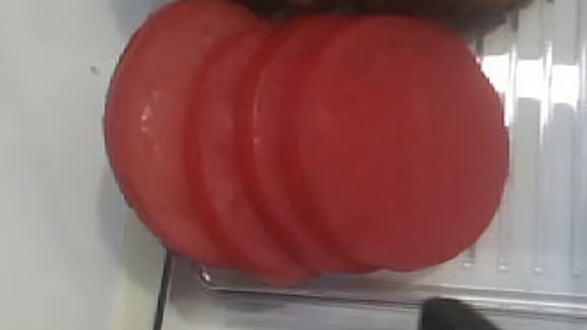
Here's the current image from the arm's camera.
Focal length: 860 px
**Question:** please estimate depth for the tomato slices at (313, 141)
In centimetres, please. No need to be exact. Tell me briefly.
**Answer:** The distance from the camera to the tomato slices at (313, 141) is 25 centimetres.

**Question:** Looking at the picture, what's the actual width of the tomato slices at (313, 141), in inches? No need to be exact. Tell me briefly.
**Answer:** The tomato slices at (313, 141) is roughly 3 inches across.

